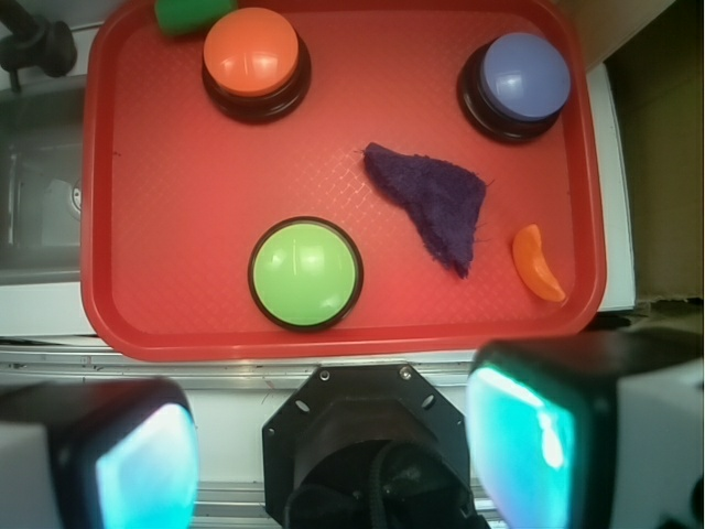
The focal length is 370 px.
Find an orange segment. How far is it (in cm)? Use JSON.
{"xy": [539, 265], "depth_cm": 27.5}
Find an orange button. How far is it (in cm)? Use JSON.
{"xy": [250, 52], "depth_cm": 25.5}
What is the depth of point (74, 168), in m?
0.285
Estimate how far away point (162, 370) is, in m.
0.282
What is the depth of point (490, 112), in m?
0.274
